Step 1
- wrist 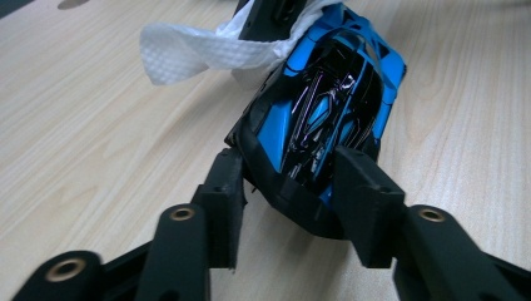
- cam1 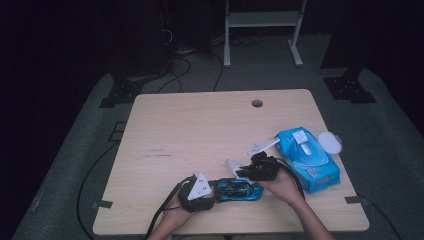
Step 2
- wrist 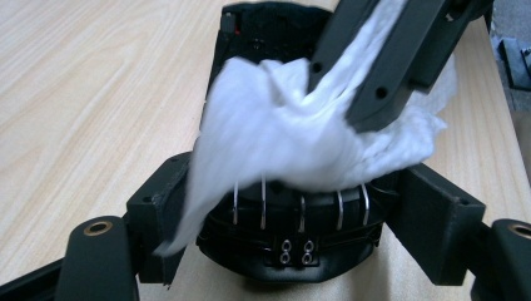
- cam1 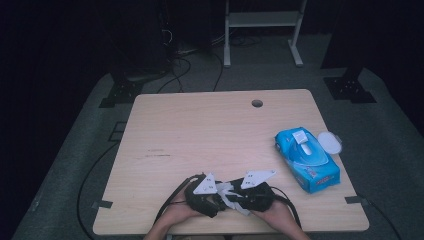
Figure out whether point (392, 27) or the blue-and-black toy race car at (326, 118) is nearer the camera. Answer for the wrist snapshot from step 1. the blue-and-black toy race car at (326, 118)
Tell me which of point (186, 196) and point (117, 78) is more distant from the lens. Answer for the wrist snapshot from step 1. point (117, 78)
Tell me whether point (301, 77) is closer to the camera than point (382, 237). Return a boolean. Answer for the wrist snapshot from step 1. false
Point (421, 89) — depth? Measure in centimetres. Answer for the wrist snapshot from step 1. 17.8 centimetres
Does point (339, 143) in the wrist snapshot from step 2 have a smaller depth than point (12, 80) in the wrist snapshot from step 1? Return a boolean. true
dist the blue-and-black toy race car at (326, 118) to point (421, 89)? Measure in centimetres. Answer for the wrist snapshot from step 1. 11.6 centimetres
